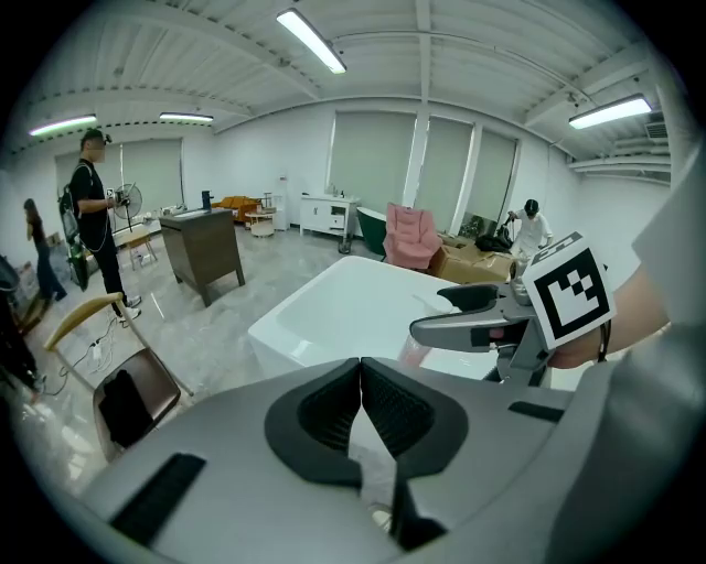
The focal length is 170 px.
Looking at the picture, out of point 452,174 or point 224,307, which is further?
point 452,174

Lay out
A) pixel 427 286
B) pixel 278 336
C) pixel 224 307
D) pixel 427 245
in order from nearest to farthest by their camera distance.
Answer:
pixel 278 336, pixel 427 286, pixel 224 307, pixel 427 245

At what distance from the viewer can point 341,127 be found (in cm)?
245.4

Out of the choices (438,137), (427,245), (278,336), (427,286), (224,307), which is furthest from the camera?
(438,137)

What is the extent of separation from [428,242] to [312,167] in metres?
2.665

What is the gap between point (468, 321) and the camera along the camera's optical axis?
12.9cm

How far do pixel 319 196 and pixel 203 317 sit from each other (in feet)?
8.032

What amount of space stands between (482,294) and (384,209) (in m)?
3.120

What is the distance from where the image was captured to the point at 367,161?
2645 millimetres

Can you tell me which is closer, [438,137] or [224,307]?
[224,307]

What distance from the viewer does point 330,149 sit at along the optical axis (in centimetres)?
263.7

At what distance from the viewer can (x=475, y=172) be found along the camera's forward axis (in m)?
2.189

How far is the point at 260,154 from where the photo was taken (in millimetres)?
2948

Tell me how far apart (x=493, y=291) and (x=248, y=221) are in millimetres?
3958

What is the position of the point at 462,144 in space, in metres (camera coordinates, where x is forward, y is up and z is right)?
(2.065, 2.302, 1.819)

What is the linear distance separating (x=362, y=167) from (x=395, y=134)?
840 millimetres

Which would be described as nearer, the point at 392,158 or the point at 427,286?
the point at 427,286

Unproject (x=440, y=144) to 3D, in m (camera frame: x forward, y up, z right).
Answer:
(2.187, 2.308, 1.448)

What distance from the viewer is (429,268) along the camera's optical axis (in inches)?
84.86

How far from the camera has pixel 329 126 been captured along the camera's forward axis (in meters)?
2.418

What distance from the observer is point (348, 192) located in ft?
9.776

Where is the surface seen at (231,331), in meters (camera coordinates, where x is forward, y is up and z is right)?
(1.034, -0.380, -0.919)

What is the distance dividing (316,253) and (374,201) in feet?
5.063
